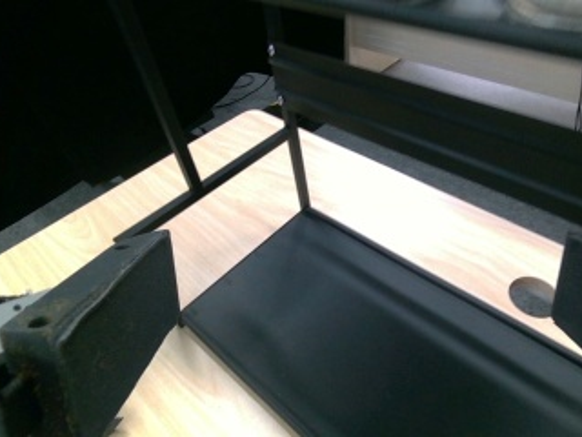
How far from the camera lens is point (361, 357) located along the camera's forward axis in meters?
0.354

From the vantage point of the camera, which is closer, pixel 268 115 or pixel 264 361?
pixel 264 361

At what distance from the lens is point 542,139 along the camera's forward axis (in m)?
0.196

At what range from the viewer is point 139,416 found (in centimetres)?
37.0

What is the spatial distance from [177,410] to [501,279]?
1.128 ft

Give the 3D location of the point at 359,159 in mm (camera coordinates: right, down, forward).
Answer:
(102, -88, 581)

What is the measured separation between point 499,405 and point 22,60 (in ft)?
4.235

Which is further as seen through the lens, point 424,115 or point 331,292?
point 331,292

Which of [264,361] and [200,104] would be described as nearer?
[264,361]

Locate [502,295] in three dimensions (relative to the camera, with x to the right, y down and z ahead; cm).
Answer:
(21.7, 7.9, 38.5)

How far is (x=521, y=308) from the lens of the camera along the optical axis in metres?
0.374

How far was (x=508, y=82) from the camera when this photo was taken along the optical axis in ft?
5.740

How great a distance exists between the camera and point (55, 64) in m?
1.144

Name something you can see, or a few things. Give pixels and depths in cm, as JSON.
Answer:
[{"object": "rack", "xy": [381, 355], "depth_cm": 35.3}]

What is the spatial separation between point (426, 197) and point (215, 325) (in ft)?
0.988

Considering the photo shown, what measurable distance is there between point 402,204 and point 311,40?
1350 millimetres

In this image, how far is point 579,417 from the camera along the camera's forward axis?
29.4 cm

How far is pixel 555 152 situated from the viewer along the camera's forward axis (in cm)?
19.5
